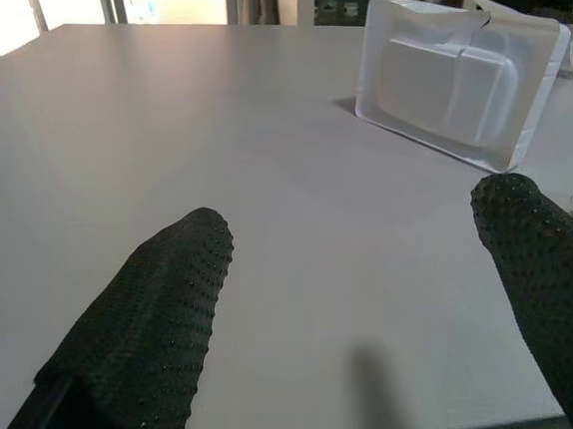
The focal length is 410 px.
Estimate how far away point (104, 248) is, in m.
0.20
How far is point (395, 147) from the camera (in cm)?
31.3
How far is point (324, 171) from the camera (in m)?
0.28
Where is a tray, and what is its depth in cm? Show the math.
Position in the image: (454, 80)
Edge pixels: (362, 42), (545, 103)
Size in the image = √((545 − 362)² + (103 − 42)²) = 193 px
True size ≈ 14.4 cm
Depth = focal length × true size ÷ size in the image = 410 × 14.4 ÷ 193 = 30.6 cm
